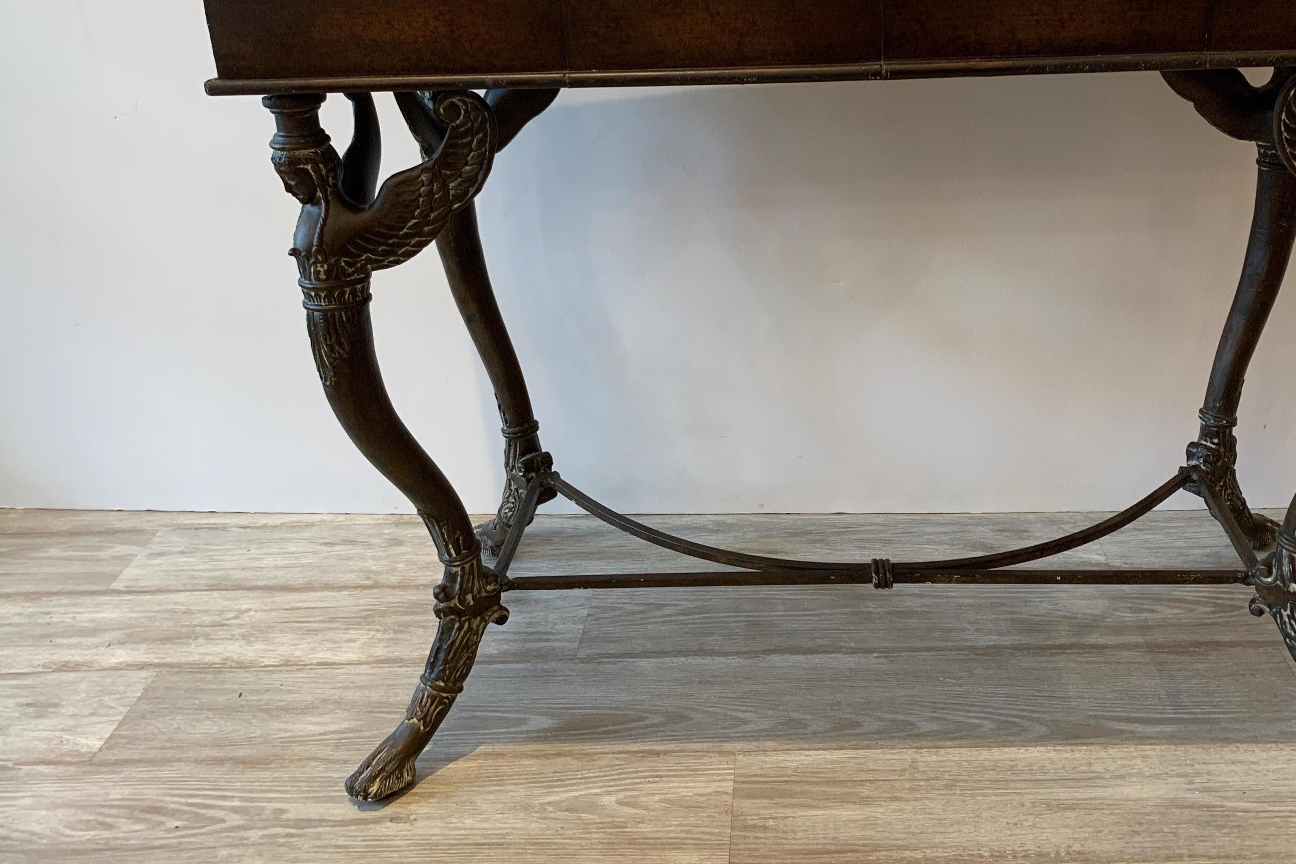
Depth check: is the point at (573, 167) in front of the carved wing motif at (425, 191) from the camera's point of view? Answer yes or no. No
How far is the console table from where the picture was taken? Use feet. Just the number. 4.2
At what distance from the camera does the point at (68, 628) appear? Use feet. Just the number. 6.0
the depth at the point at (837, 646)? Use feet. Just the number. 5.8
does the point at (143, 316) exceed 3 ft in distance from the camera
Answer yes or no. Yes
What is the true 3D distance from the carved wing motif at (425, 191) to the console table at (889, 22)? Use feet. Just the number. 1.4
